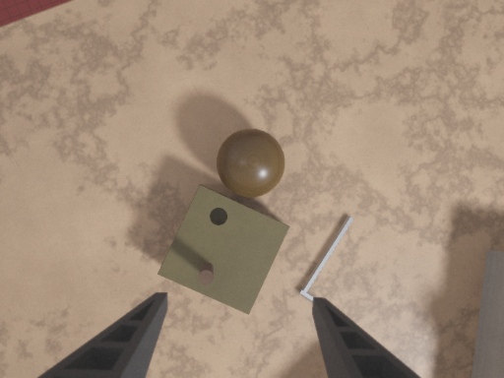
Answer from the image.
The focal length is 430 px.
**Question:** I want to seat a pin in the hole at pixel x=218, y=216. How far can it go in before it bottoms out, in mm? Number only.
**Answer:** 14

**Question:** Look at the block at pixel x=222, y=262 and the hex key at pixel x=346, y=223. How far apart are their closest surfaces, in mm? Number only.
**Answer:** 39

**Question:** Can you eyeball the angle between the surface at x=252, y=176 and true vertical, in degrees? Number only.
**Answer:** 65

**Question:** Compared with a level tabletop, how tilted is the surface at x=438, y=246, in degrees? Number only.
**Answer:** 0

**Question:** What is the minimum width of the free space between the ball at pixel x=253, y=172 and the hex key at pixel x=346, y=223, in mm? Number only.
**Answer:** 76

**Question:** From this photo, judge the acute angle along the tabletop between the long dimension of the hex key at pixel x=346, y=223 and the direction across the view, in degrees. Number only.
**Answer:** 57

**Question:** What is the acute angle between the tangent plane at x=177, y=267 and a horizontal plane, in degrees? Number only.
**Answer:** 0

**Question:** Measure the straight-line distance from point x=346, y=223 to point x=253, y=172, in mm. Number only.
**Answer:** 112

